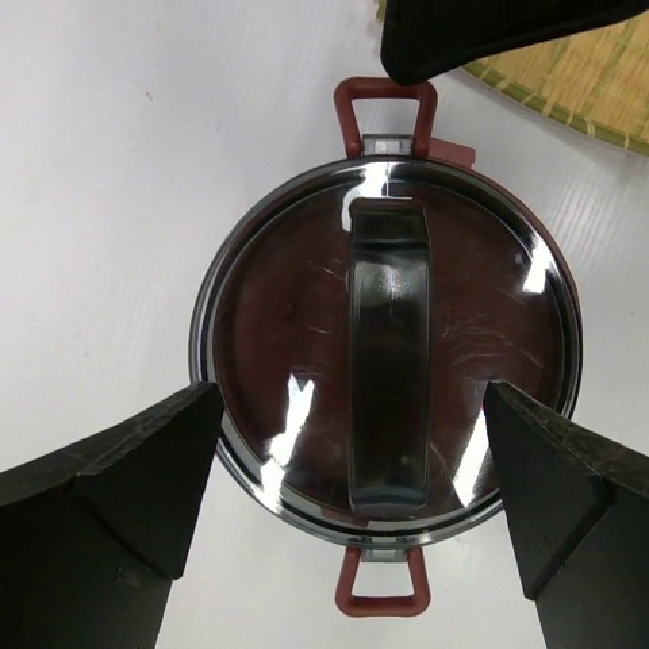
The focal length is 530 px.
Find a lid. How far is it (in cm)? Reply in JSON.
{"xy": [363, 314], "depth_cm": 15.2}
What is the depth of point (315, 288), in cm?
19.5
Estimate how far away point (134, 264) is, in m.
0.362
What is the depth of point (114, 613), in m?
0.091
